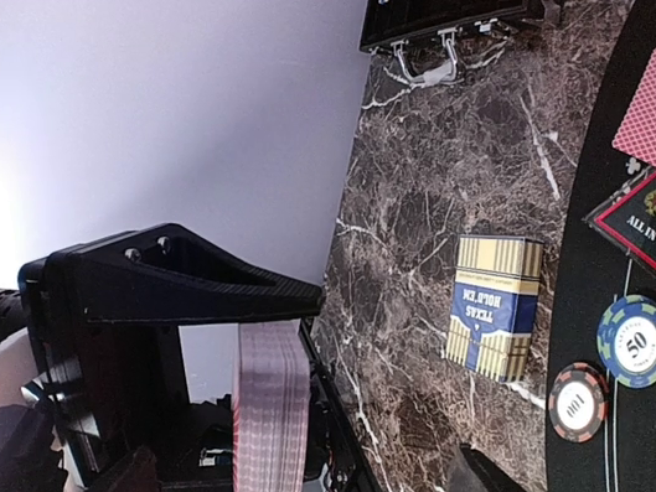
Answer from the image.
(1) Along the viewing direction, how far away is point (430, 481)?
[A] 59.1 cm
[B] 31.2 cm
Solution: B
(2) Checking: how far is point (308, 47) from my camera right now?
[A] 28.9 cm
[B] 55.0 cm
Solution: B
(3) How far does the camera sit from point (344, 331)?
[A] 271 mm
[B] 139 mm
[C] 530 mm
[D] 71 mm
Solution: C
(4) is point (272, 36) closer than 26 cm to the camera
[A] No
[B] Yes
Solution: A
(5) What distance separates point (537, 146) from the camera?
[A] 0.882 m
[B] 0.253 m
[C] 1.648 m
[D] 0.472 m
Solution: B
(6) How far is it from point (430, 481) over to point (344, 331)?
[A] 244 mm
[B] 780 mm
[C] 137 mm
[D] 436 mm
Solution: A
